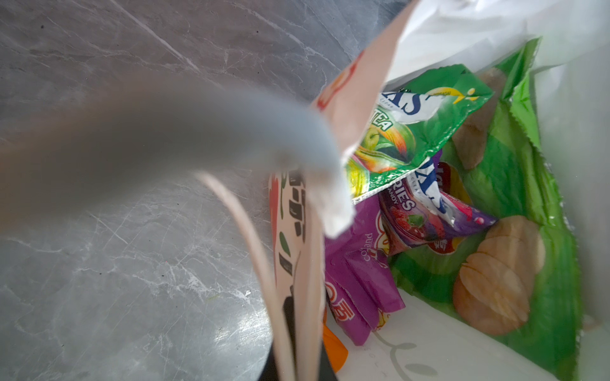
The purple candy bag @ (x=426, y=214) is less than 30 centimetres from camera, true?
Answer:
yes
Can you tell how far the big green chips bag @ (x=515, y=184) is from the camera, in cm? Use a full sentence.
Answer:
The distance between the lens and the big green chips bag @ (x=515, y=184) is 14.1 centimetres.
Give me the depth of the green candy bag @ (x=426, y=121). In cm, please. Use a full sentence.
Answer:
The green candy bag @ (x=426, y=121) appears at a camera distance of 13.8 centimetres.
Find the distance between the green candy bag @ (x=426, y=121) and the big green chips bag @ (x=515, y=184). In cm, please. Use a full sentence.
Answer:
The distance from the green candy bag @ (x=426, y=121) to the big green chips bag @ (x=515, y=184) is 7.2 centimetres.
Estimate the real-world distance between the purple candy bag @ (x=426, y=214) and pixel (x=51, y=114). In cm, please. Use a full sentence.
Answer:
The Euclidean distance from the purple candy bag @ (x=426, y=214) to pixel (x=51, y=114) measures 41.5 centimetres.
